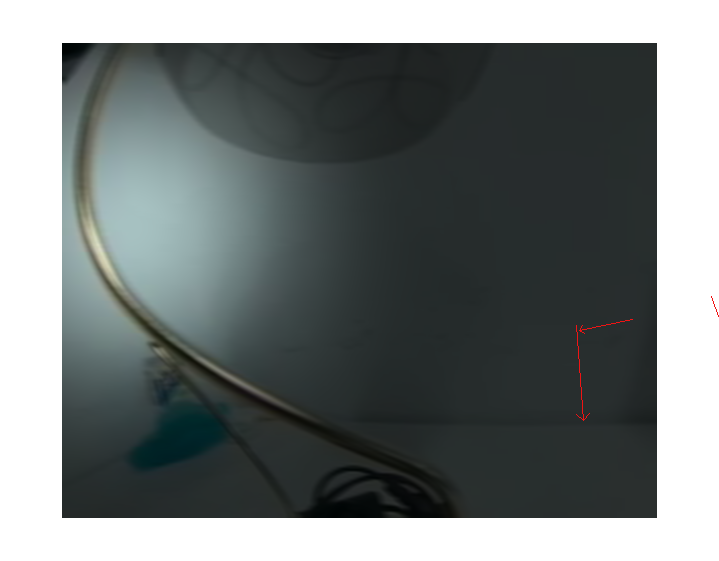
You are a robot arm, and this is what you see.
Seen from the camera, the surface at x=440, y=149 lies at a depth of 38.5 cm.
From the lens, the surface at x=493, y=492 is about 19.0 cm away.
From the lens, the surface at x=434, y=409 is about 37.2 cm away.
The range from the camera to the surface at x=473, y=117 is 36.4 cm.
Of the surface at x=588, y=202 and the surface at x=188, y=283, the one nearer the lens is the surface at x=588, y=202.
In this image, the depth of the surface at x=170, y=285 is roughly 63.5 cm.
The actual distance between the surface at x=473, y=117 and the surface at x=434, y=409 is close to 37.9 cm.
